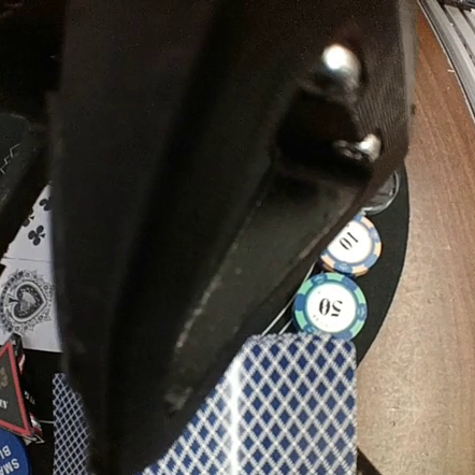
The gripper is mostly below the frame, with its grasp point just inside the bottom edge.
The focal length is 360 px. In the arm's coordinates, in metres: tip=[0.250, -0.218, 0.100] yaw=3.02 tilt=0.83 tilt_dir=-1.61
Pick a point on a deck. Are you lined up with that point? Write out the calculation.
Deck: pixel (259, 430)
Where the gripper would land if it went straight down: (240, 455)
Error right in the image ≈ 0.007 m
Error up in the image ≈ 0.009 m
Image right, in the arm's axes = (cos(yaw), sin(yaw)) = (cos(3.02), sin(3.02)) = (-0.993, 0.121)
Image up, in the arm's axes = (-sin(yaw), cos(yaw)) = (-0.121, -0.993)
Move = error right · image right + error up · image up = 0.007 · (-0.993, 0.121) + 0.009 · (-0.121, -0.993) = (-0.008, -0.008) m
New position = tip + move = (0.250, -0.218) + (-0.008, -0.008) = (0.242, -0.226) m
Distance to move = √((-0.008)² + (-0.008)²) = 0.011 m
Lined up (within 0.02 m)? 0.011 < 0.02, so yes
